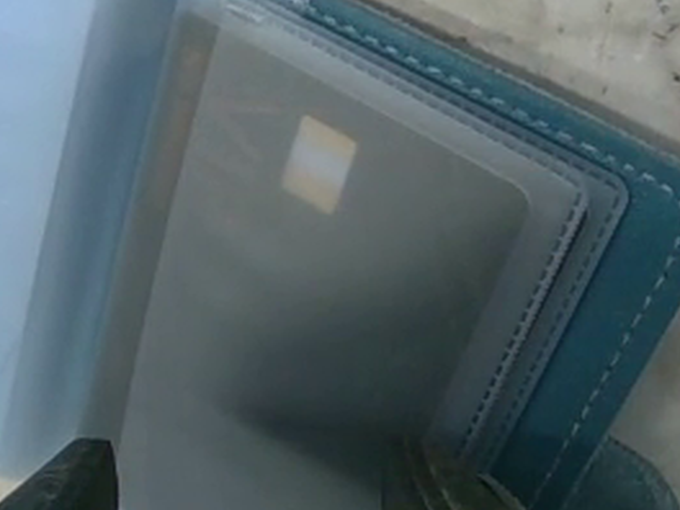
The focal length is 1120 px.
Would you say point (x=379, y=184) sits under 0.093 metres away from the camera?

no

What's the distance to point (x=220, y=477) from the camera position in m? Digits only.

0.17

What's the extra depth of point (x=137, y=372) beyond point (x=477, y=297) in m? Digits only.

0.03

What distance is point (x=320, y=330) from the camera at in m? Digits only.

0.16

Give me the depth of point (x=302, y=346). (in m) Digits only.

0.16

